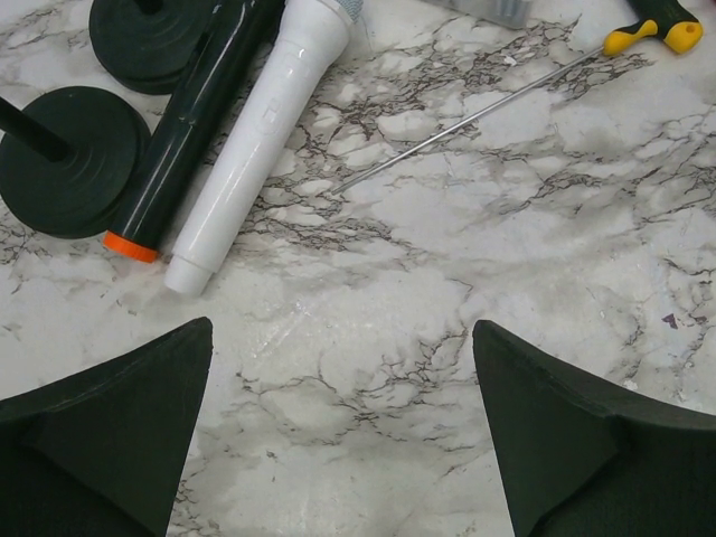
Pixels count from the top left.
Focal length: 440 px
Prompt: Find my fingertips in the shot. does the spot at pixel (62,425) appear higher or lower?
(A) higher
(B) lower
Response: B

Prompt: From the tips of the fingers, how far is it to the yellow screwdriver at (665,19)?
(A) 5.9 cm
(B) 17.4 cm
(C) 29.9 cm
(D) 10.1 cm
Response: C

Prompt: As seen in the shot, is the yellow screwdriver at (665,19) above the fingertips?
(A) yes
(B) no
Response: A

